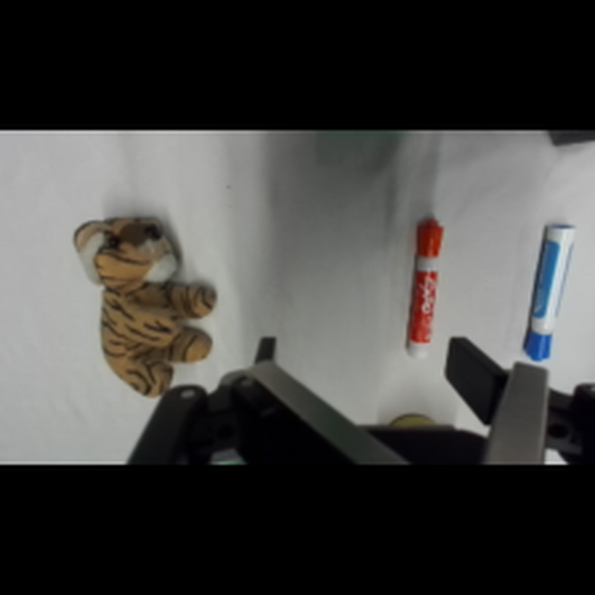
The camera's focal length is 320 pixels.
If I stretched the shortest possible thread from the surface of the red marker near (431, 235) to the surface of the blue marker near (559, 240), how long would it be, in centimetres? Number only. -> 9.2
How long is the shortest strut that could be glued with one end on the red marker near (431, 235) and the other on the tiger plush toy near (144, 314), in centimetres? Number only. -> 17.9
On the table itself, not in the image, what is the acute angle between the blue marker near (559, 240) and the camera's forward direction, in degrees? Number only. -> 0
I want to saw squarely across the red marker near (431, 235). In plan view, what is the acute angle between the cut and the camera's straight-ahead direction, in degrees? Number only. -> 89
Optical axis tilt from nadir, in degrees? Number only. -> 18
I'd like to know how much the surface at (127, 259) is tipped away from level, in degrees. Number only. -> 14
